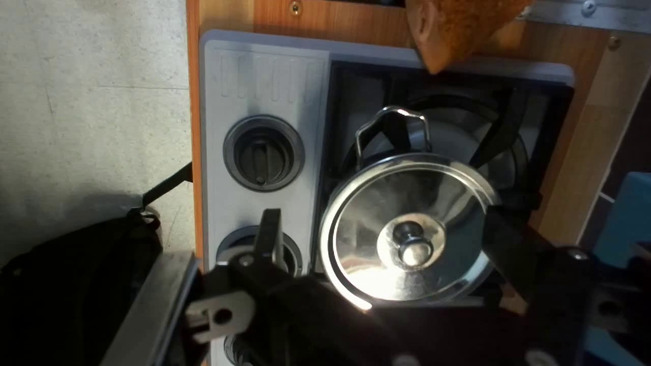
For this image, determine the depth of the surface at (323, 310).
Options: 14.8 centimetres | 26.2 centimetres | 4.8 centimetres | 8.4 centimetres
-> 8.4 centimetres
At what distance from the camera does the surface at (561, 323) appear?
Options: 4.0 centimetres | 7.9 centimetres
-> 7.9 centimetres
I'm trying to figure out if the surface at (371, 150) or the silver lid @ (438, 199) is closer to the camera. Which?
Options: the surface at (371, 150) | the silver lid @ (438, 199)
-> the silver lid @ (438, 199)
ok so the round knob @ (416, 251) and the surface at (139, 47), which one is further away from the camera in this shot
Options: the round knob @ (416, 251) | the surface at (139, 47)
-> the surface at (139, 47)
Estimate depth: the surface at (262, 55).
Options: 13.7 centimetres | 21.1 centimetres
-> 21.1 centimetres
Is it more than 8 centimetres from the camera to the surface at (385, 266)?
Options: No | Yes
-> Yes
